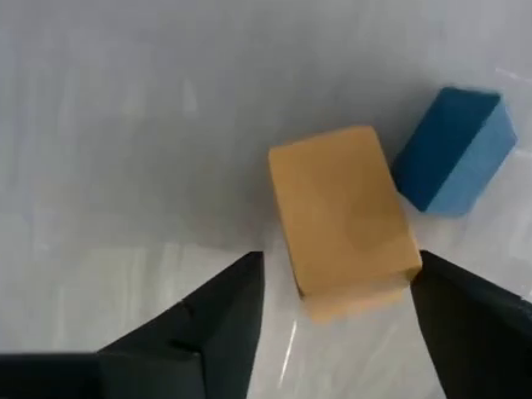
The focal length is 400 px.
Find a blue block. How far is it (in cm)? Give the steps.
Pixel: (455, 150)
Endpoints: (417, 207), (494, 92)
Span in pixels = √((494 − 417)² + (207 − 92)²) = 138 px
True span ≈ 3.3 cm
Distance = focal length × true span ÷ span in pixels = 400 × 3.3 ÷ 138 = 9.6 cm
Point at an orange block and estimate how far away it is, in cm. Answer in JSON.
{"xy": [341, 220], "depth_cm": 8.8}
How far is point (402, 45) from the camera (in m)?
0.107
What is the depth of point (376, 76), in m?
0.109
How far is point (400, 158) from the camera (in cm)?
11.3
